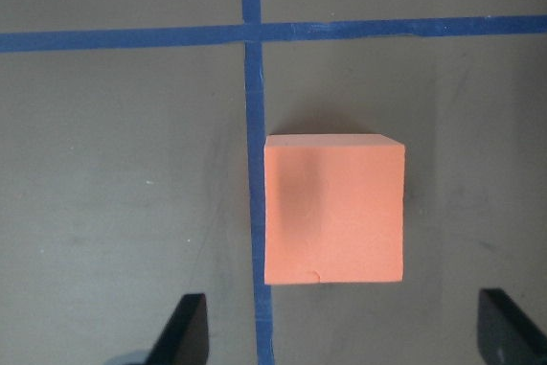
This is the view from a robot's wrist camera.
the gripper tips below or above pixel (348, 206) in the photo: below
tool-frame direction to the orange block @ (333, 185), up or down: up
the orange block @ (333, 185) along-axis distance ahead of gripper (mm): 33
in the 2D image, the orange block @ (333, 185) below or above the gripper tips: above
